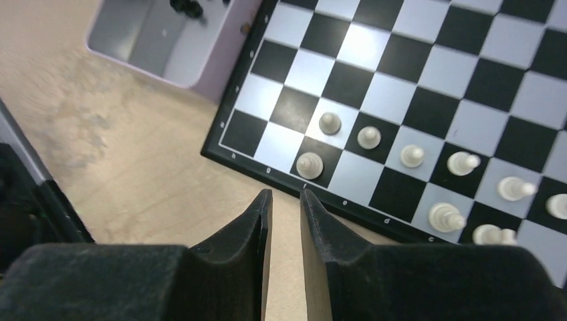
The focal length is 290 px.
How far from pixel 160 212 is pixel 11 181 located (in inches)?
6.55

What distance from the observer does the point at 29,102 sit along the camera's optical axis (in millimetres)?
308

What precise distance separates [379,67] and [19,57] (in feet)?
1.250

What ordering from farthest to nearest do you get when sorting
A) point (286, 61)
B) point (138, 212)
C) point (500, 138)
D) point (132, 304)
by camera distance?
point (138, 212), point (286, 61), point (500, 138), point (132, 304)

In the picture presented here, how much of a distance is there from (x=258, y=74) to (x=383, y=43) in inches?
3.90

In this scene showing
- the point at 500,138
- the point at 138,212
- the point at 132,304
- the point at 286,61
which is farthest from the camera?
the point at 138,212

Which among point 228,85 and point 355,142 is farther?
point 228,85

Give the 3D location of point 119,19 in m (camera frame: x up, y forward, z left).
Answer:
(0.130, 0.257, 0.152)

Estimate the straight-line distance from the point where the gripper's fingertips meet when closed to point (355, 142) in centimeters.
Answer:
8.9

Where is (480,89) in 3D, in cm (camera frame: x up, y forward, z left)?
(5.2, 19.9, -13.3)

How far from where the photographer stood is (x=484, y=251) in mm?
33

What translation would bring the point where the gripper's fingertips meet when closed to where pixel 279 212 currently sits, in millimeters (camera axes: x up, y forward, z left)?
(-24, 90, 6)

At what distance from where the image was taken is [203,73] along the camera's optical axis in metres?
0.211

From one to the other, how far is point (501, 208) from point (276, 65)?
7.51 inches

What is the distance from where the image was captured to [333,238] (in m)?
0.083

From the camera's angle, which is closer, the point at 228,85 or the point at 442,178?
the point at 442,178

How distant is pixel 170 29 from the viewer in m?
0.275

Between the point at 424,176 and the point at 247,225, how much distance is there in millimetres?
153

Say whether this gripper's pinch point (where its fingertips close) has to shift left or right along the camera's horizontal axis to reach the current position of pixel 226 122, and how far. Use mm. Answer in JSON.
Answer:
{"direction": "left", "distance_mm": 50}

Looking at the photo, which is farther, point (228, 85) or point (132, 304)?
point (228, 85)

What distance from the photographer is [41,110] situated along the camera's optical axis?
30.4 cm

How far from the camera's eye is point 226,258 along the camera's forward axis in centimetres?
6.5

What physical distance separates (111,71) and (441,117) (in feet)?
0.998

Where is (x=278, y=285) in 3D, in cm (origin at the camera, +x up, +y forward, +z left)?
(-9.8, 23.5, 0.9)

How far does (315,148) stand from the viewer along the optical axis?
8.70 inches

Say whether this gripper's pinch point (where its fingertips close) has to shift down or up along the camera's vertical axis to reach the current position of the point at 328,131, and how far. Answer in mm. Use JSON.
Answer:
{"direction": "up", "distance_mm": 40}

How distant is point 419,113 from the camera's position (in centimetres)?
20.7
